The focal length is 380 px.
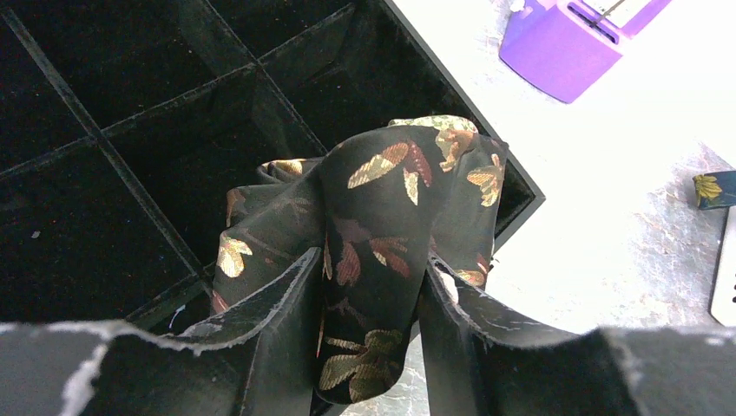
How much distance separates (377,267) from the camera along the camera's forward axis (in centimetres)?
10.8

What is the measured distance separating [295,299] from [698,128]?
557mm

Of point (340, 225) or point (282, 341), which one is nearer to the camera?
point (282, 341)

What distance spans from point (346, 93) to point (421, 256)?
0.671 feet

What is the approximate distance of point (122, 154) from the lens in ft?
0.610

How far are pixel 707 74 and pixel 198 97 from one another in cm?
51.8

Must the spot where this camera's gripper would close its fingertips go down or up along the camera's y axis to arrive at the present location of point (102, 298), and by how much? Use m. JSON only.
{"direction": "down", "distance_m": 0.028}

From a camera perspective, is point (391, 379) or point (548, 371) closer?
point (548, 371)

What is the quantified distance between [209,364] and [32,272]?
0.676 feet

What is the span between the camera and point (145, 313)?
15.5 cm

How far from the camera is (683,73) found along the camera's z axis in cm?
42.4

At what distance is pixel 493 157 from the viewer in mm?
142

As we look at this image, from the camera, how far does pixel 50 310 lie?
7.24 inches

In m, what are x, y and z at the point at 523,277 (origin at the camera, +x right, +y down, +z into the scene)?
(0.118, 0.054, 0.295)

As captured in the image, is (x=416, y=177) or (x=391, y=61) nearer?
(x=416, y=177)

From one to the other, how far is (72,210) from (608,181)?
0.426 meters

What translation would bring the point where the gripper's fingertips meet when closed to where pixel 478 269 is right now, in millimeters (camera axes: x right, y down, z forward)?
(45, 6, 5)

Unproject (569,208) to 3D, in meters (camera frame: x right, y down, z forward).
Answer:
(0.176, -0.001, 0.336)

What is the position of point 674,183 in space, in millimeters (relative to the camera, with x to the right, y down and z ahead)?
(327, -28, 403)

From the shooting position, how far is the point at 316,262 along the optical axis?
124 millimetres

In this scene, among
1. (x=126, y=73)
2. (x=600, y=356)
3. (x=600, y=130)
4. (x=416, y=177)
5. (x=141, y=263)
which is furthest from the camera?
(x=600, y=130)

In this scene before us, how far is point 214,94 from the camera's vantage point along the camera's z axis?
0.650 ft

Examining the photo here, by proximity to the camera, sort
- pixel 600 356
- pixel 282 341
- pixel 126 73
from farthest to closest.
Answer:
pixel 126 73
pixel 282 341
pixel 600 356

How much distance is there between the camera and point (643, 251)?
353 mm

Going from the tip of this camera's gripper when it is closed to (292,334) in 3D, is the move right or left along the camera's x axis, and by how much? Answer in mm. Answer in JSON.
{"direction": "left", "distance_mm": 17}

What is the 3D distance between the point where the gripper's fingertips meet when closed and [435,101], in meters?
0.131

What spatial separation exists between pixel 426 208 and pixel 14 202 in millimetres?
183
